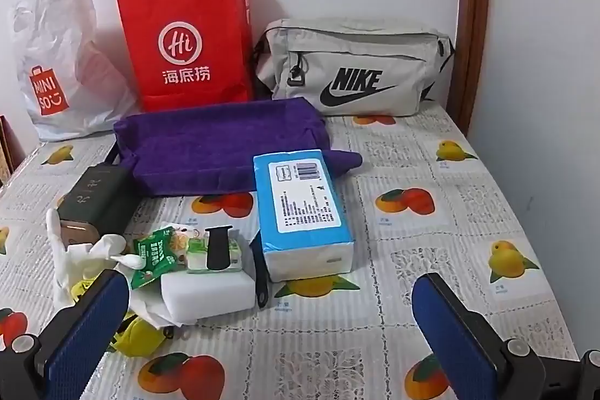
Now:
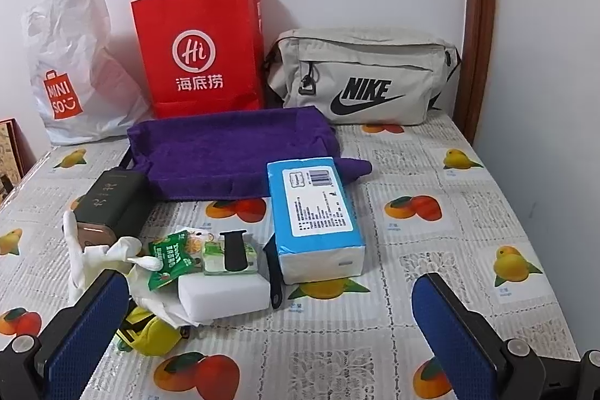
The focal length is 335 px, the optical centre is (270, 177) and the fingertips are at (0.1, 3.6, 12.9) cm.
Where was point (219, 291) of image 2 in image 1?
[203, 290]
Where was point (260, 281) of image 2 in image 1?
[244, 279]
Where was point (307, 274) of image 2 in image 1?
[295, 272]
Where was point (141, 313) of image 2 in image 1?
[127, 313]
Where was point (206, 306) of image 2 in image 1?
[189, 306]
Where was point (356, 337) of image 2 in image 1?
[346, 337]
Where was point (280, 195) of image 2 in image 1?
[266, 189]
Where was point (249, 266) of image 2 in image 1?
[232, 264]
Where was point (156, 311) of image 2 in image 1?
[138, 311]
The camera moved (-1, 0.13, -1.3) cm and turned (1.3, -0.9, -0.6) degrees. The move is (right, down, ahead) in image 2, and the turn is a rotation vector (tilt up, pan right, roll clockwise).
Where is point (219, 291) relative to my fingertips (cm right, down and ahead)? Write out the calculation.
Match in image 1: (203, 290)
Lens distortion: too large to triangulate
Estimated depth ≈ 29.1 cm
Right of the camera ≈ -4.7 cm
Down from the camera ≈ 10.4 cm
From the fingertips = (right, down, depth) - fingertips = (-4.7, 10.4, 29.1) - (0.1, 3.6, 12.9) = (-4.8, 6.8, 16.2) cm
Between the fingers? no
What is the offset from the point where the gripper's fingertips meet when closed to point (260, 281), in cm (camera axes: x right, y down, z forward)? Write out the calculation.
Match in image 1: (244, 279)
Lens distortion: small
Corrected for the turn = (244, 279) rotated by (-1.3, 0.9, 0.6) degrees = (248, 287)
Parallax in x = 248 - 260 = -12 px
Pixels from centre = 248 - 270 = -22 px
Depth = (focal length * move right - pixels from centre * move ahead) / parallax = (335 * (-1) - (-22) * (-1.3)) / (-12) = (-335 - 28.6) / (-12) = -363.6 / (-12) = 30.3 cm
Right of the camera ≈ -1.0 cm
Down from the camera ≈ 9.7 cm
From the fingertips = (right, down, depth) - fingertips = (-1.0, 9.7, 30.3) - (0.1, 3.6, 12.9) = (-1.1, 6.1, 17.4) cm
Between the fingers? no
